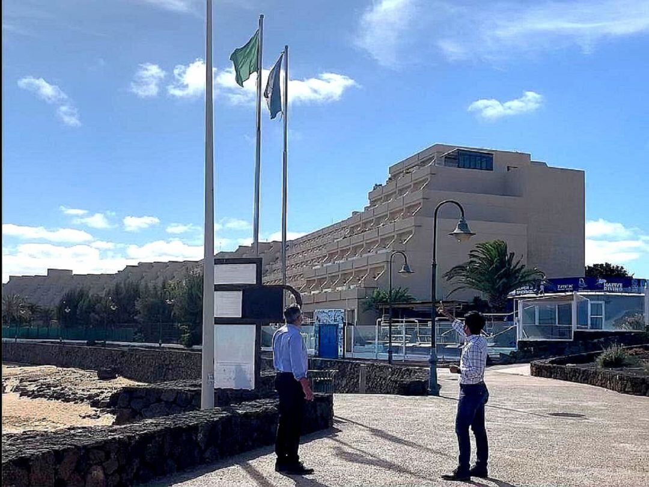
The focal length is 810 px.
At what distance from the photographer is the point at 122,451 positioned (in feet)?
25.4

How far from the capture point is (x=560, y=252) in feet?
256

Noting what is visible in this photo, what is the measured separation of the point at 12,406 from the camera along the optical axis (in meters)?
38.2

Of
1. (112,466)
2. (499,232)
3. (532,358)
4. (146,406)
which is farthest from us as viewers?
(499,232)

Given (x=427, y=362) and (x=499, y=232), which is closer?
(x=427, y=362)

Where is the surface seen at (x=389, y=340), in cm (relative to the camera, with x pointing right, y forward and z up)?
(293, 3681, -441)

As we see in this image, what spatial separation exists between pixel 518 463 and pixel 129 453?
4.41 metres

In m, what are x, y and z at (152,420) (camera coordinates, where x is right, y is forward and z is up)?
(-1.98, 9.32, -2.03)

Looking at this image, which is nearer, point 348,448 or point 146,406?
point 348,448

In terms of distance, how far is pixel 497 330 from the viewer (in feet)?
128

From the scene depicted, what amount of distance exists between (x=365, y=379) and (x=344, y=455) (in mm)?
19470

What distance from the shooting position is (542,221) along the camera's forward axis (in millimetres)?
77000

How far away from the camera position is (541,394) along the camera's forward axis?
1961 cm

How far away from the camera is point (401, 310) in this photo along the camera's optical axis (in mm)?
64062

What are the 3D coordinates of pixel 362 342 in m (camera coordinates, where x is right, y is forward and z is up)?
(1.96, 41.62, -5.08)

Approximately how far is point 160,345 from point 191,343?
8257mm

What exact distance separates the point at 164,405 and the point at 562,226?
6760 centimetres

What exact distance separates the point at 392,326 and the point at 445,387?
18.5 meters

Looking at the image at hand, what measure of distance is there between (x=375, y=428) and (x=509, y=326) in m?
27.6

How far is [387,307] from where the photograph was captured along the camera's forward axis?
60.3m

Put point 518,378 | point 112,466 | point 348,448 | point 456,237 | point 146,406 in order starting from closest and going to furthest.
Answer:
point 112,466 < point 348,448 < point 146,406 < point 456,237 < point 518,378

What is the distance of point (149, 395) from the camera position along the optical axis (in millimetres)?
16750
